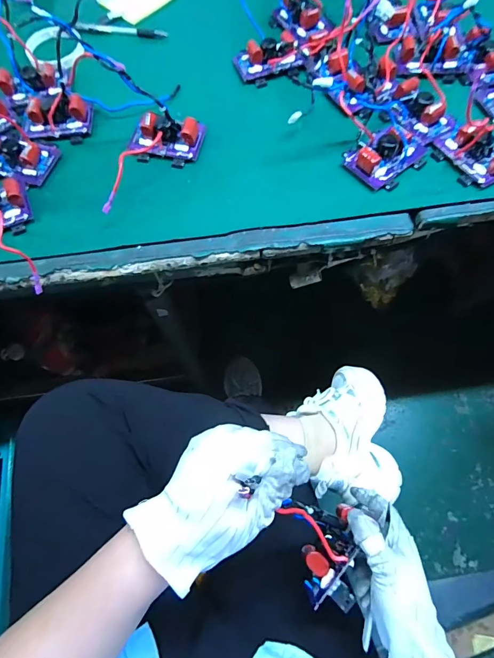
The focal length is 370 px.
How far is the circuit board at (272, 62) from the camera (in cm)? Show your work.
Endpoints: (236, 70), (297, 43)
True span ≈ 10.0 cm
Span in pixels = sqrt((297 - 236)^2 + (70 - 43)^2) = 67 px
Distance from the camera = focal length * true span / span in pixels = 370 * 10.0 / 67 = 55.2 cm
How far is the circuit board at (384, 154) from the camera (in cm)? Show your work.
Endpoints: (359, 181), (408, 134)
True span ≈ 8.6 cm
Span in pixels = sqrt((408 - 359)^2 + (181 - 134)^2) = 68 px
Distance from the camera = focal length * true span / span in pixels = 370 * 8.6 / 68 = 46.8 cm
